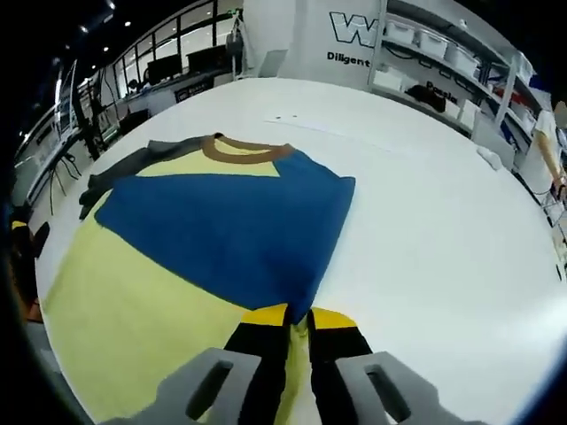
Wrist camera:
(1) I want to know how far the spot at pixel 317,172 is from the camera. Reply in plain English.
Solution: The spot at pixel 317,172 sits 20.4 centimeters from the camera.
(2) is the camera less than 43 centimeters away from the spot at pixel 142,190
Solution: yes
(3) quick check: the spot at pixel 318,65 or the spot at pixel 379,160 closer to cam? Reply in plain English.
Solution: Depth-wise, of the spot at pixel 318,65 and the spot at pixel 379,160, the nearer is the spot at pixel 379,160.
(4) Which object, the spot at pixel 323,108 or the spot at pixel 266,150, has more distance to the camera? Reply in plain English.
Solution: Of the spot at pixel 323,108 and the spot at pixel 266,150, the more distant from the viewpoint is the spot at pixel 323,108.
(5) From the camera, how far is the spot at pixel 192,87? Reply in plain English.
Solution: From the viewpoint of this photo, the spot at pixel 192,87 is 140.3 centimeters away.
